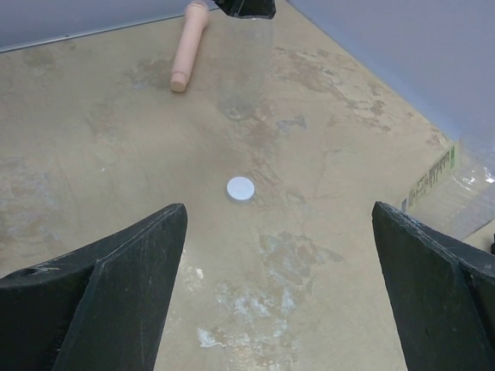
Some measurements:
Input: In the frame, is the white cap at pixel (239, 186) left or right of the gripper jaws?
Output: left
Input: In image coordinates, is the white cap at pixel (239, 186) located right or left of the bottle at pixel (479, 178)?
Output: left
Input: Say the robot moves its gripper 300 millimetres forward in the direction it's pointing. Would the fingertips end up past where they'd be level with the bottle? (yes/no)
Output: Yes.
